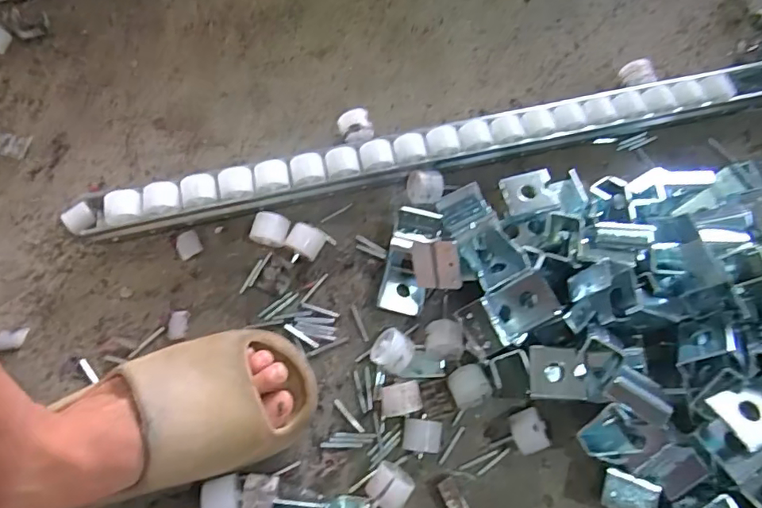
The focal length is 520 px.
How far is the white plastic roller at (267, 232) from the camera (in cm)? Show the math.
Edges: (252, 222), (288, 233)
True span ≈ 3.8 cm
Span in pixels = √((288 - 252)² + (233 - 222)²) = 38 px
Depth = focal length × true span / span in pixels = 520 × 3.8 / 38 = 52.0 cm
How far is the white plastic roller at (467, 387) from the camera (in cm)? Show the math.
Edges: (460, 365), (478, 406)
True span ≈ 4.1 cm
Span in pixels = √((478 - 460)² + (406 - 365)²) = 45 px
Depth = focal length × true span / span in pixels = 520 × 4.1 / 45 = 47.4 cm
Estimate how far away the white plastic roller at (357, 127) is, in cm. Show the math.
Edges: (336, 125), (373, 125)
True span ≈ 4.0 cm
Span in pixels = 373 - 336 = 37 px
Depth = focal length × true span / span in pixels = 520 × 4.0 / 37 = 56.2 cm
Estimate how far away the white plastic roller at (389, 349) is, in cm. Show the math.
Edges: (402, 332), (378, 369)
True span ≈ 4.1 cm
Span in pixels = √((402 - 378)² + (369 - 332)²) = 44 px
Depth = focal length × true span / span in pixels = 520 × 4.1 / 44 = 48.5 cm
